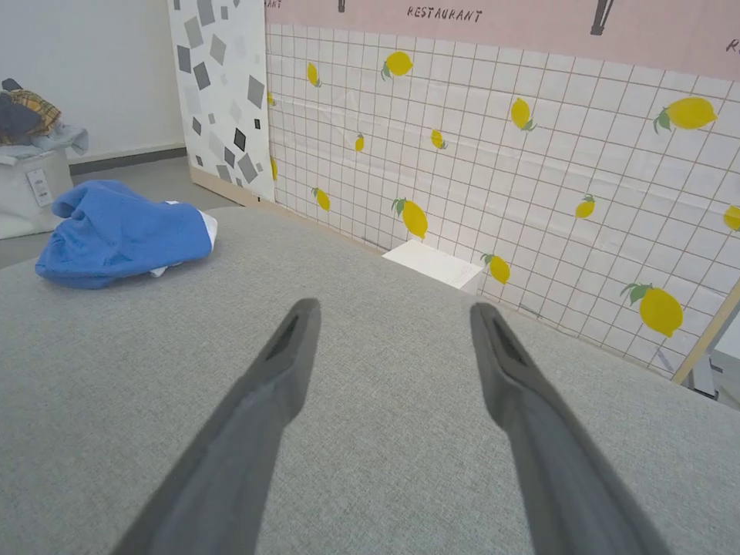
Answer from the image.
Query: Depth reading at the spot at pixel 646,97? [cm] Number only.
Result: 63.4
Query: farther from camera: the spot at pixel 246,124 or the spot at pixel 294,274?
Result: spot at pixel 246,124
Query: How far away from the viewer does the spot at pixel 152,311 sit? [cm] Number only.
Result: 35.9
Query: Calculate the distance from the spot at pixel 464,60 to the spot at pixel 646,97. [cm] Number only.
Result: 35.5
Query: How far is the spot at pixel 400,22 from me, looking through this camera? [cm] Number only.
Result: 85.2
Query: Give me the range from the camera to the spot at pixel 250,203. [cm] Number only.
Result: 148.7
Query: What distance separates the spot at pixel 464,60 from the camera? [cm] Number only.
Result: 79.8
